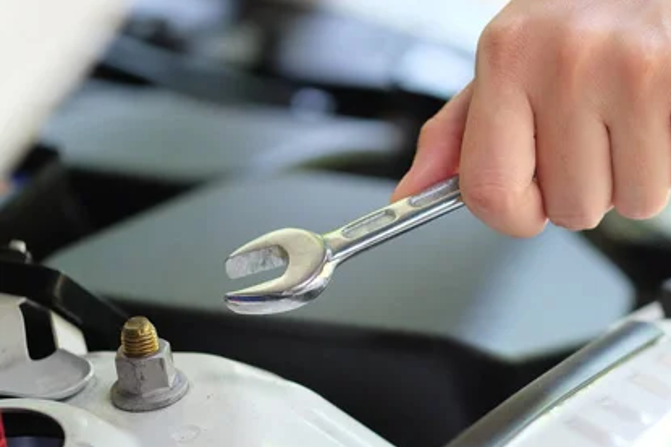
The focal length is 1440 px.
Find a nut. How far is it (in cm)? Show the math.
Position in the image: (146, 370)
Edge pixels: (136, 318), (152, 408)
Span in the image = √((152 - 136)² + (408 - 318)²) = 91 px
Physical span ≈ 3.0 cm
Distance from the camera = focal length · physical span / span in the image = 1440 · 3.0 / 91 = 47.5 cm
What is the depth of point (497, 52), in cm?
52.2
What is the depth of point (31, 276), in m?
0.52
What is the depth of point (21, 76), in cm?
41.9
